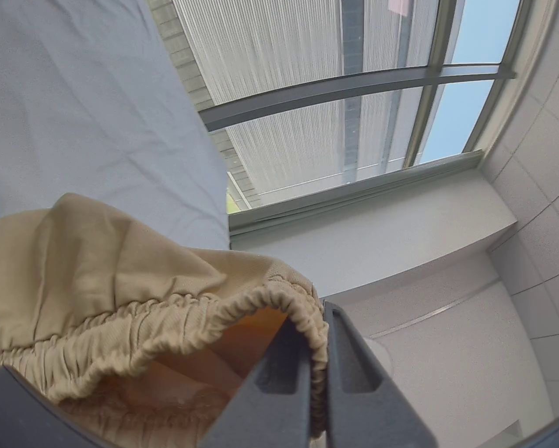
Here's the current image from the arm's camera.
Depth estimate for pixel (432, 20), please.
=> 2.9 ft.
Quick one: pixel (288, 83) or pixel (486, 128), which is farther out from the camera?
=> Pixel (486, 128).
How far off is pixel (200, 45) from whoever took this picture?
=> 3.1 ft.
